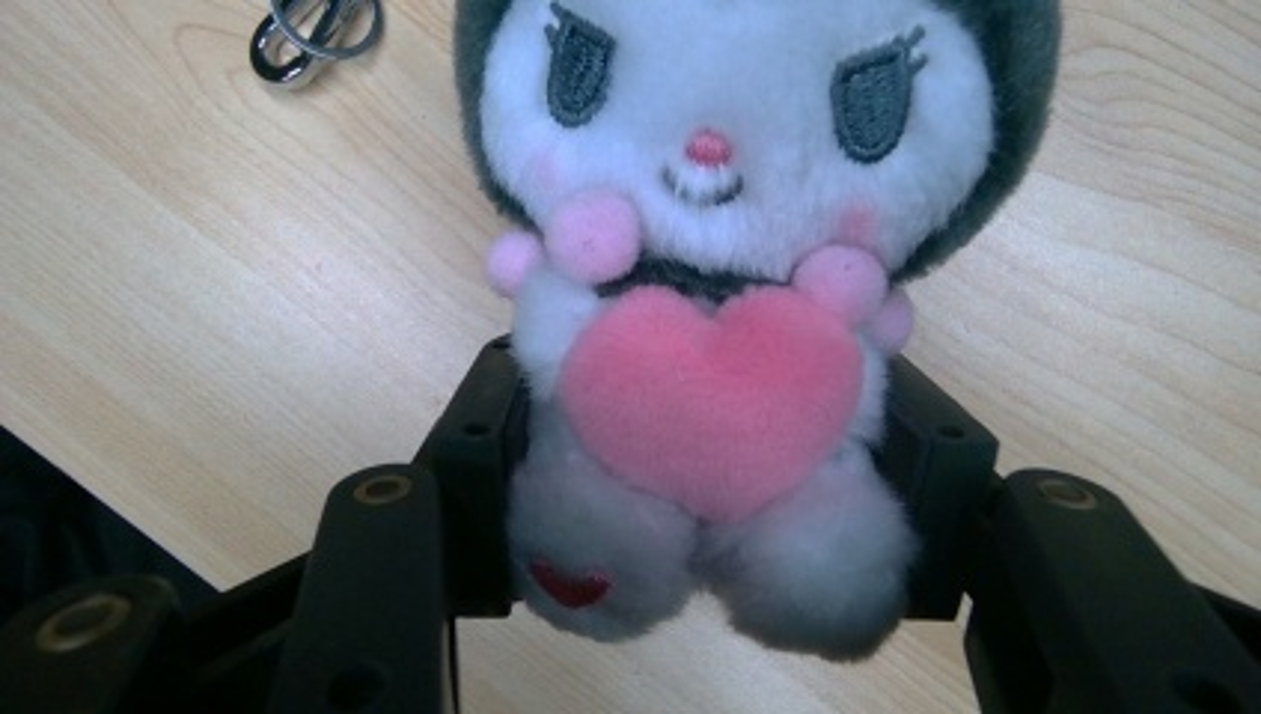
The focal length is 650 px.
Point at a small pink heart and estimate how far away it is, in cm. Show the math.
Position in the image: (706, 397)
Edge pixels: (591, 325), (833, 446)
Span in pixels = sqrt((833 - 591)^2 + (446 - 325)^2) = 271 px
Real span: about 3.0 cm
Distance from the camera = focal length * real span / span in pixels = 650 * 3.0 / 271 = 7.2 cm
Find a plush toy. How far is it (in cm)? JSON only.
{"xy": [697, 334], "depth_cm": 7.1}
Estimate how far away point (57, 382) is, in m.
0.21
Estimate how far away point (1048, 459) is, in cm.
19.0
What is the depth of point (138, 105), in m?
0.20
